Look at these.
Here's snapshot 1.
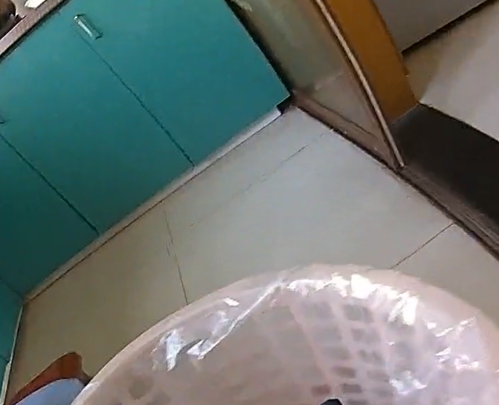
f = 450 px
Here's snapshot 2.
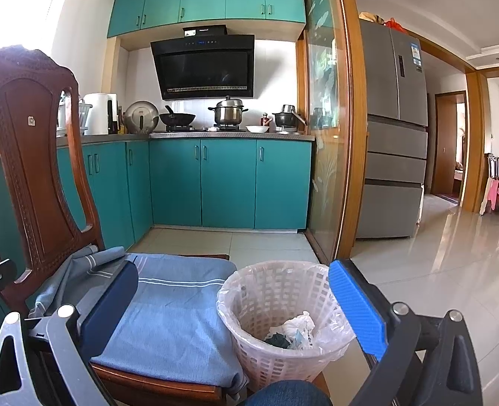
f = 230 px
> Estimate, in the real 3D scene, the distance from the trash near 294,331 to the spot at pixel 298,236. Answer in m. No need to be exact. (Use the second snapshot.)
1.4
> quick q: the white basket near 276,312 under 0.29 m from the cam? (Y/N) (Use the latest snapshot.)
N
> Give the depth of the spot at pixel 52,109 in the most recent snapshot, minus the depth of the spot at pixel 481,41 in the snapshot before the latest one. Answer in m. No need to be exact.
-0.9
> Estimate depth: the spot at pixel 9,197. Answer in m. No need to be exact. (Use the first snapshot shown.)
1.4
